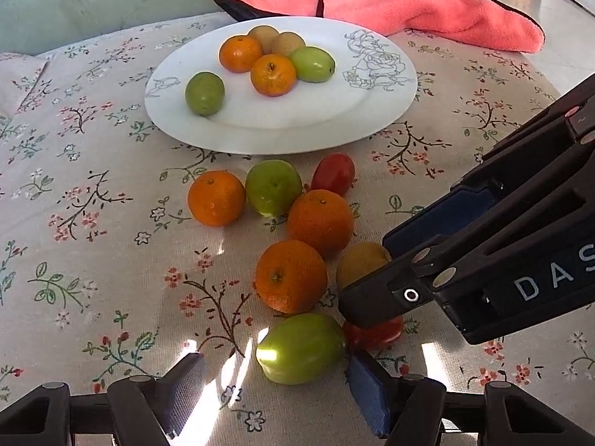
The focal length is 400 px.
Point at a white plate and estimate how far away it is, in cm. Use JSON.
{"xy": [372, 87], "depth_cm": 26.5}
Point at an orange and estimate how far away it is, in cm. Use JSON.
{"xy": [292, 282], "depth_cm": 16.8}
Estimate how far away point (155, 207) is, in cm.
22.3
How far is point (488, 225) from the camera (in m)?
0.094
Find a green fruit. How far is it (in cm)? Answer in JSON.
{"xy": [307, 344], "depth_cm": 15.1}
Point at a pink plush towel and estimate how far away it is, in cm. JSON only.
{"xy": [387, 7], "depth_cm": 30.7}
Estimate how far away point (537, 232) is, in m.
0.069
